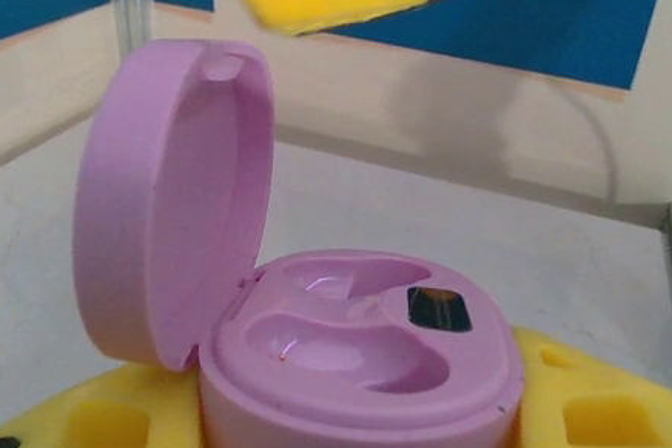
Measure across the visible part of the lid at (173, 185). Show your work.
True span ≈ 3.5 cm
Edges: (153, 364), (190, 40)
Apparent span = √((190 - 153)² + (364 - 40)²) = 326 px
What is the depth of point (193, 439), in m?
0.061
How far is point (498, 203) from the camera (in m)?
0.670
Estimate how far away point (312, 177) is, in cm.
69.1
